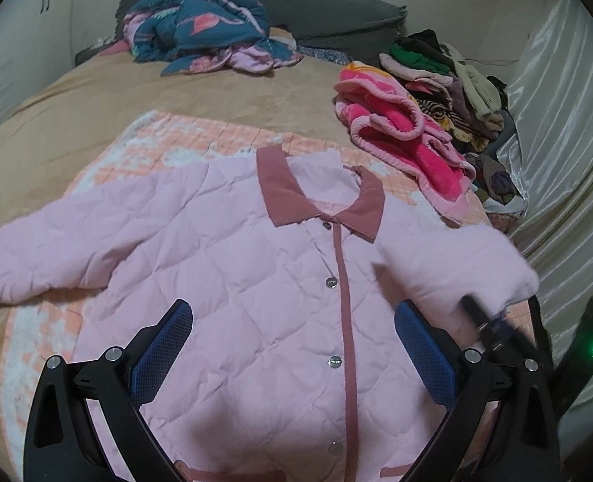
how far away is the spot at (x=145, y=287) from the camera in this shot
23.2 cm

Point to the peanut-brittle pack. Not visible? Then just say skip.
skip

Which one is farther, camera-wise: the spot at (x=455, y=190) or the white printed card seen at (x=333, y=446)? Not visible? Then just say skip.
skip

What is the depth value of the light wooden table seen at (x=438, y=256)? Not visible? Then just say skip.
skip

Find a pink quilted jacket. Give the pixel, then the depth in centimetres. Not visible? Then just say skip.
(x=227, y=284), 27.5 cm

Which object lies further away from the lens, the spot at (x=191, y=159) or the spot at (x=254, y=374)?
The spot at (x=191, y=159)

